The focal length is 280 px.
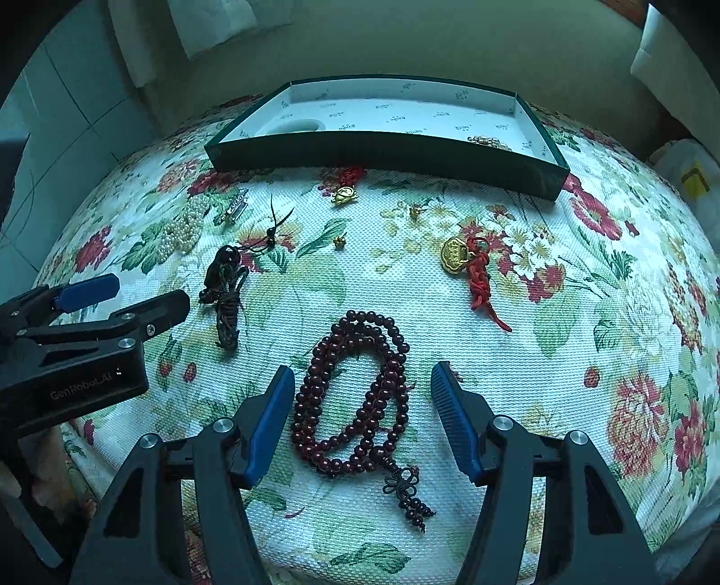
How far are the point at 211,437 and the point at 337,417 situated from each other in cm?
6.3

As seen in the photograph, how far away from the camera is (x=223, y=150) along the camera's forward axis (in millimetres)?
210

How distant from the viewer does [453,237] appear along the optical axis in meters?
0.166

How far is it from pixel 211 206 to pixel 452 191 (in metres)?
0.202

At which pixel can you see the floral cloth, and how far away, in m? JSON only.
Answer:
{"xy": [585, 293], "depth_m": 0.137}

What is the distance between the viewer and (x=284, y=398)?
100mm

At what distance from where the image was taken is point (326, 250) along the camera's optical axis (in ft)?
0.549

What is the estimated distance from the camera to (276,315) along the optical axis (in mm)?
147

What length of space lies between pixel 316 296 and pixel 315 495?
0.103 meters

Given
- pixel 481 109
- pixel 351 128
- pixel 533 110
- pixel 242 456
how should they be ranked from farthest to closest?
pixel 533 110, pixel 481 109, pixel 351 128, pixel 242 456

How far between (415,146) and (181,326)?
0.205m

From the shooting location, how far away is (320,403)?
11.5cm

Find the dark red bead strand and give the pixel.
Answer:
(356,396)

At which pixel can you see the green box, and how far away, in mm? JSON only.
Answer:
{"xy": [387, 155], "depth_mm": 193}

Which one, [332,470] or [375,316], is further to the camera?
[375,316]

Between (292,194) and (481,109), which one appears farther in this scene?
(481,109)

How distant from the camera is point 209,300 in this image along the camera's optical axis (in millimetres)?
149

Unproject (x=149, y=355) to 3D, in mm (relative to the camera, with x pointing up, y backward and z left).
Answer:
(-36, -140, 141)

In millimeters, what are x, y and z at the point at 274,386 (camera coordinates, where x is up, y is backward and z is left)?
(-32, -98, 34)

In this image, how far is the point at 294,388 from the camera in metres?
0.114
